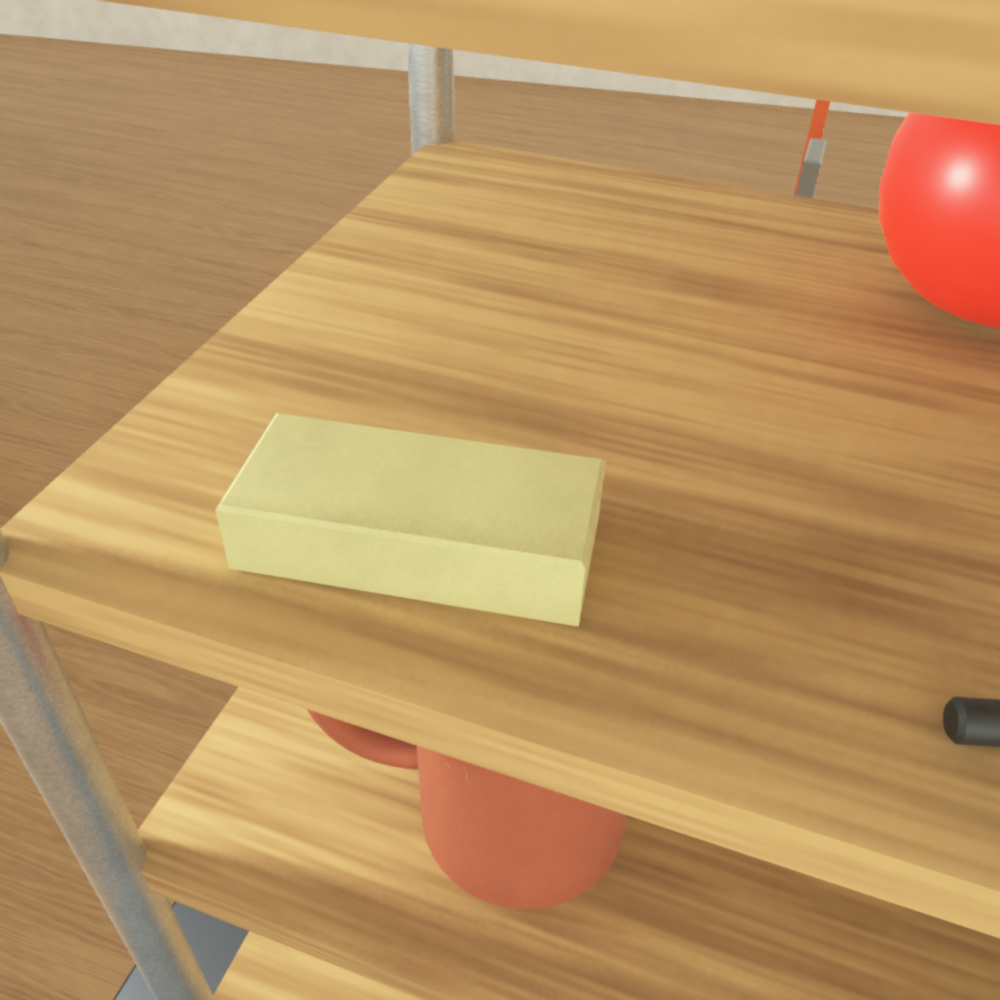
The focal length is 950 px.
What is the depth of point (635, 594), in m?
0.203
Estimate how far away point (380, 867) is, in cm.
29.4
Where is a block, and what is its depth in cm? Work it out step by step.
Location: (416, 517)
Edge pixels: (232, 483), (593, 543)
Apparent size = √((593 - 232)² + (543 - 483)²) = 366 px
Physical size ≈ 7.6 cm
Depth = focal length × physical size / apparent size = 950 × 7.6 / 366 = 19.7 cm
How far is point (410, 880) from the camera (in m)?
0.292
